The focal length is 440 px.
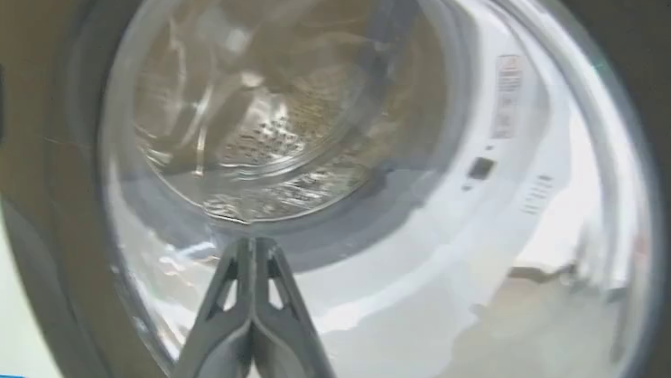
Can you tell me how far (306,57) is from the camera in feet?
1.328

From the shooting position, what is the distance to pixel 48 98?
0.934 ft

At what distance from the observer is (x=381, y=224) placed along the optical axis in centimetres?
48.1

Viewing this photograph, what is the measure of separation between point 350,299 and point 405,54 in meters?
0.263

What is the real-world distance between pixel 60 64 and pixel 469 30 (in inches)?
12.82

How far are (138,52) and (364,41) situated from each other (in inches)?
7.66

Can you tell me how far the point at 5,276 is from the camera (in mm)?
364

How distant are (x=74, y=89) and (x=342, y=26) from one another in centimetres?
22.5

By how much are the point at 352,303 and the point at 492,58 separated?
0.928 ft

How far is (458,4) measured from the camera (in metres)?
0.391

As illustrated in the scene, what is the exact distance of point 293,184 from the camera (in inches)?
18.35

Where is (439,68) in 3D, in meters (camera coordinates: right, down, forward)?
(0.090, -0.107, 0.422)

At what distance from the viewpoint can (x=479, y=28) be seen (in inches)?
15.93

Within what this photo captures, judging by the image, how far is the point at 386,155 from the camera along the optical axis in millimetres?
474

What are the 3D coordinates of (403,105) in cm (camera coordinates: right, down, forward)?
(6.2, -7.9, 44.6)

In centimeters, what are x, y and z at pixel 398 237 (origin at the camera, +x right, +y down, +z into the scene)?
(6.6, 5.4, 49.5)

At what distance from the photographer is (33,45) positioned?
26.9 centimetres
